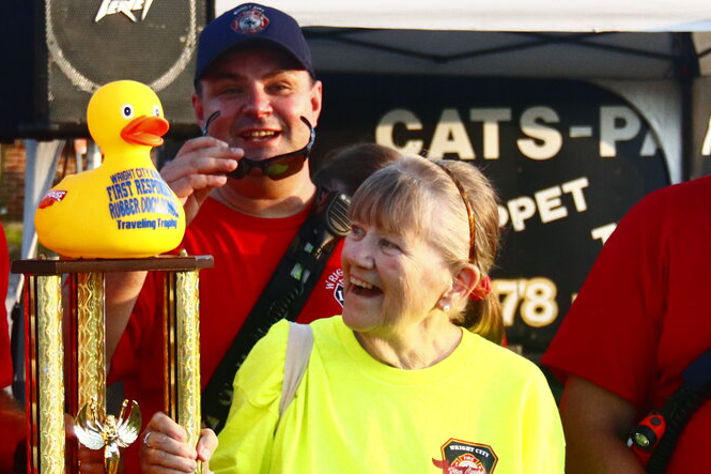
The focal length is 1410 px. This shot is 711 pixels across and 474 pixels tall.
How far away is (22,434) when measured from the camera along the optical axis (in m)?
2.32

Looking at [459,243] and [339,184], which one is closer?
[459,243]

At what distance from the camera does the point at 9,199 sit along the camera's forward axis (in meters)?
23.4

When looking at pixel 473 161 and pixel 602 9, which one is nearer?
pixel 602 9

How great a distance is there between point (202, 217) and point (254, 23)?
1.32ft

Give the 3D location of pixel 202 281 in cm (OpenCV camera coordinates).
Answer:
(-30, 9, 272)

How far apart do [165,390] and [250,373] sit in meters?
0.14

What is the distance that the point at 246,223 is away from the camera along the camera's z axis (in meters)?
2.78

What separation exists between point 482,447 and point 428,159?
482mm

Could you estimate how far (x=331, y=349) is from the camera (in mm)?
2271

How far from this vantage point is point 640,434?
2571 millimetres

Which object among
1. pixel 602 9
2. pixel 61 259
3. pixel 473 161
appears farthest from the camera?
pixel 473 161

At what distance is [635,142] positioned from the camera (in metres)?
6.77

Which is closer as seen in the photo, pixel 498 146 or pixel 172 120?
pixel 172 120

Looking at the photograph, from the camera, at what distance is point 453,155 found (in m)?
6.48

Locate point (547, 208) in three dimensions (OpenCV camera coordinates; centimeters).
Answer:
(90, -14, 671)

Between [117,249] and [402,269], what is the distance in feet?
1.48

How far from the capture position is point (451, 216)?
89.2 inches

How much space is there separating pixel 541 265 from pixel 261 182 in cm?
405

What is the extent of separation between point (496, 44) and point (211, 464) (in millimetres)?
4574

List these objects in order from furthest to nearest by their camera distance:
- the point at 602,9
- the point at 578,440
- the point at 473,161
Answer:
the point at 473,161
the point at 602,9
the point at 578,440

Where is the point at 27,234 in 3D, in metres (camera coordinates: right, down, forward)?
(-1.18, -0.01, 4.99)

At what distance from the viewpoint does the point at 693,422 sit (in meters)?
2.54
